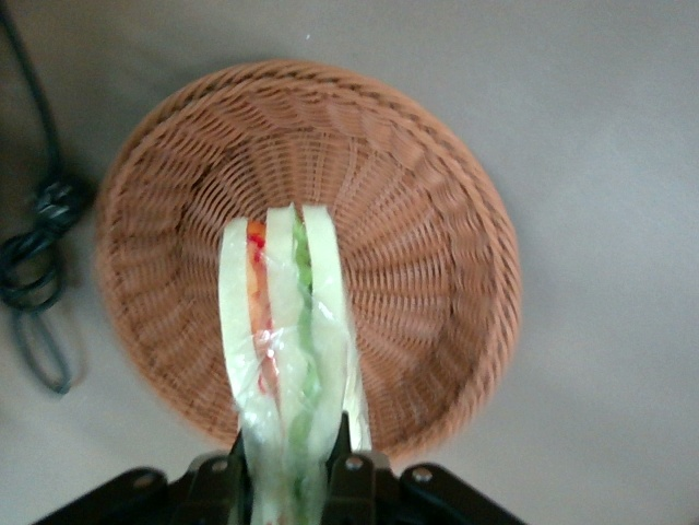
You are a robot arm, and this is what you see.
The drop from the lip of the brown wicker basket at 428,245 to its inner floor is 4.0cm.
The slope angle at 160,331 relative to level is 52°.
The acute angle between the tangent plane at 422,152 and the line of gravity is 29°.
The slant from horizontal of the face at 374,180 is 9°.
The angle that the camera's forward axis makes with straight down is 21°.
